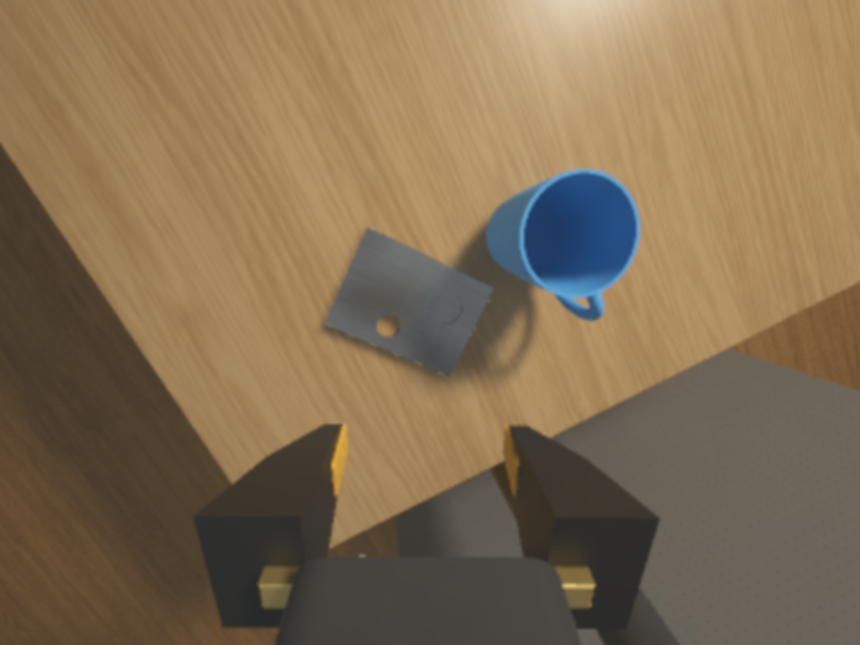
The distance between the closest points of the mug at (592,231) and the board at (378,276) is 1.9 cm.
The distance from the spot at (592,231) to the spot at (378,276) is 17.6 cm.
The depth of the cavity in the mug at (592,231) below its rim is 10.2 cm.
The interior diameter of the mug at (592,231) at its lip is 7.7 cm.
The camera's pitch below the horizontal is 76°.
